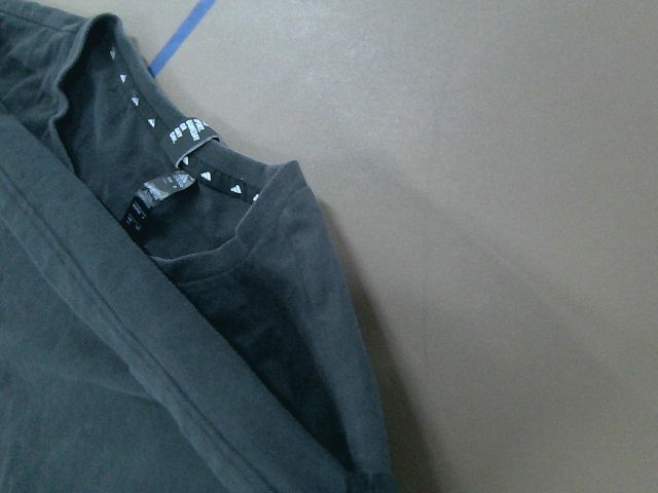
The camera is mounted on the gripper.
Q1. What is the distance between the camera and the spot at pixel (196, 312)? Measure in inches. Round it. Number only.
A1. 9

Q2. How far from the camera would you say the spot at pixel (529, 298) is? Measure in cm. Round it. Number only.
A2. 21

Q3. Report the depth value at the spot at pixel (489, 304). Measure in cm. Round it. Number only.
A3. 21

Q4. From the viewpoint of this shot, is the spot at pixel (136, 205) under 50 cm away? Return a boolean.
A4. True

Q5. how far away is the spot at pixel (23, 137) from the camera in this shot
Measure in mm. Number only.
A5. 286

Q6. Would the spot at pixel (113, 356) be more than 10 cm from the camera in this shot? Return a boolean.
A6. True

